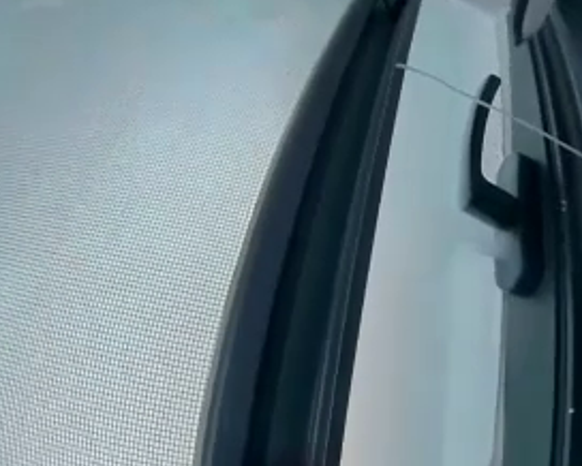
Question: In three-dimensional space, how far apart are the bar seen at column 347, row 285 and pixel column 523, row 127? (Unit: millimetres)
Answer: My estimate is 254 mm.

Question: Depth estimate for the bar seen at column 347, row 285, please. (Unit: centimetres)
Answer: Maybe 11.1 cm.

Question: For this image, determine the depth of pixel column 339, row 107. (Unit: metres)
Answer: It's roughly 0.144 m from the lens.

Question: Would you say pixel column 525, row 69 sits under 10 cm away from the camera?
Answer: no

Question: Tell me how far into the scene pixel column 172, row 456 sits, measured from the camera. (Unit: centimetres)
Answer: About 14.6 cm.

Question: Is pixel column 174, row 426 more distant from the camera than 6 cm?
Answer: yes

